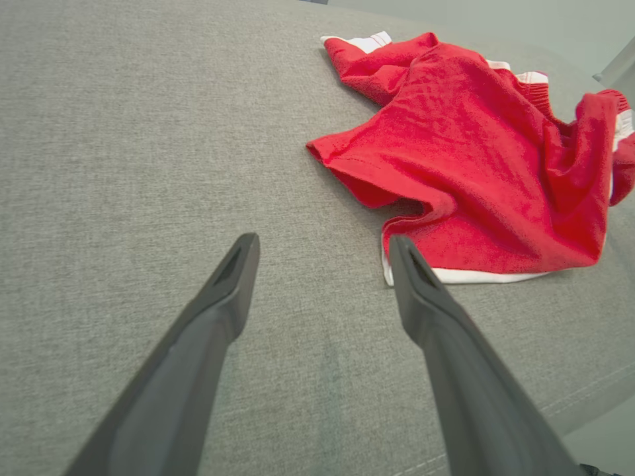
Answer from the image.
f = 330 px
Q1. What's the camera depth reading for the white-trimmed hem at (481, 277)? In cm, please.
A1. 20.0 cm

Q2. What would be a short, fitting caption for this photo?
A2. Crumpled red cloth on a grey fabric surface

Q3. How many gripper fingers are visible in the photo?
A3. Two

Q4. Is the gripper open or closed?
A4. Open

